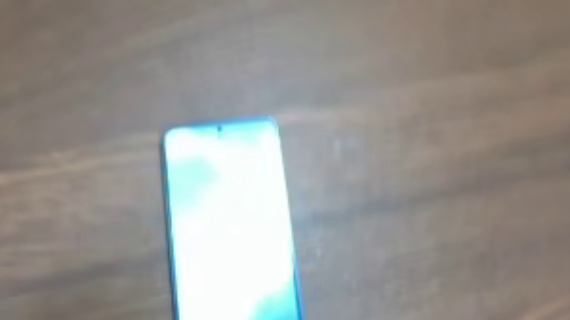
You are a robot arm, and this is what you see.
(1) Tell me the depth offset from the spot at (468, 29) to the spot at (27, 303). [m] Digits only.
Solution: -0.087
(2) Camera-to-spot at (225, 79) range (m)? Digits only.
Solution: 0.419
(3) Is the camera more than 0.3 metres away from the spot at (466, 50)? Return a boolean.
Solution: true
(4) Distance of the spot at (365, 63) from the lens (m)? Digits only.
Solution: 0.439
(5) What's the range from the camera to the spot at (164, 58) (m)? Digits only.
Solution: 0.414
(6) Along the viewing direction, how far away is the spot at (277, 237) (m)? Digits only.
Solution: 0.403
